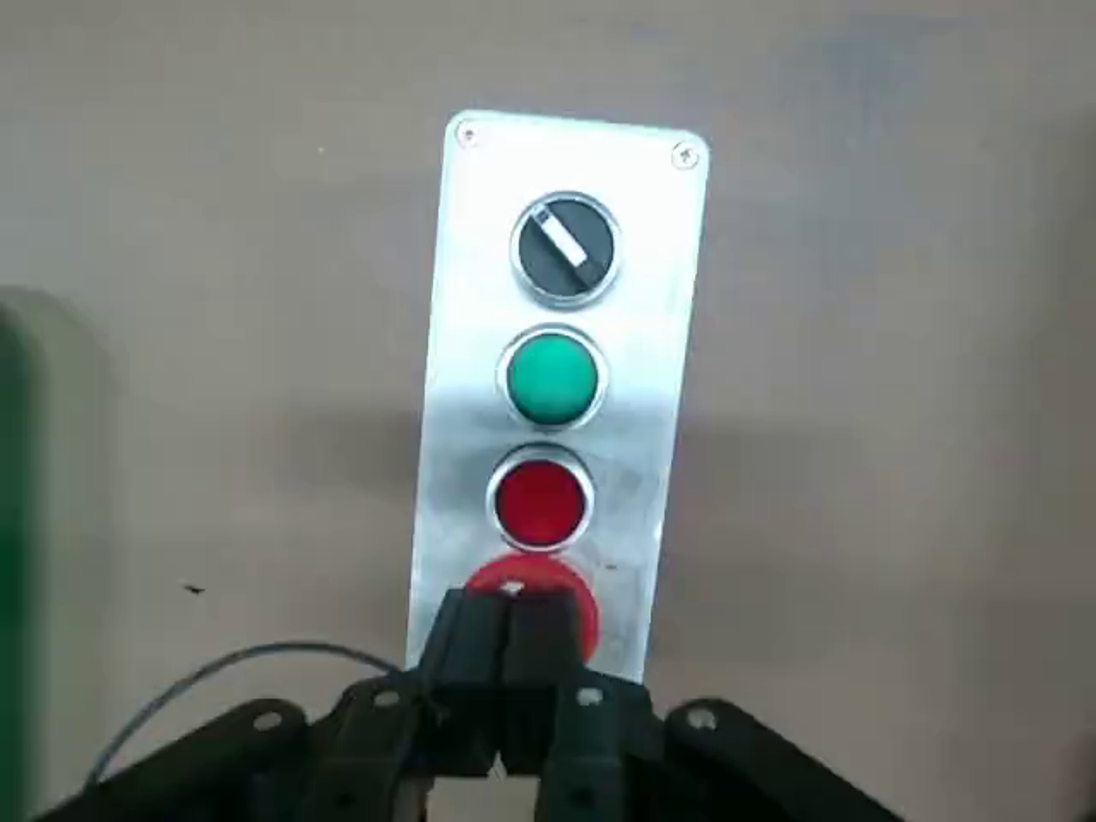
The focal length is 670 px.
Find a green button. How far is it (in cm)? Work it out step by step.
Pixel: (555, 375)
Opposite edges: (553, 334), (553, 425)
Span in the image = 425 - 334 = 91 px
True span ≈ 2.4 cm
Depth = focal length * true span / span in the image = 670 * 2.4 / 91 = 17.7 cm
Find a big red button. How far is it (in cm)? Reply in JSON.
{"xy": [542, 572], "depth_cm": 17.5}
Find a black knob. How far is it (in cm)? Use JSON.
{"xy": [565, 249], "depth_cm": 16.0}
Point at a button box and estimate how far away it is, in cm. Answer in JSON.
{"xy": [660, 343], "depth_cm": 18.1}
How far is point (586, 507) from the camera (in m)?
0.18
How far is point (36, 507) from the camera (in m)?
0.26
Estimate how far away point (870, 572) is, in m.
0.26
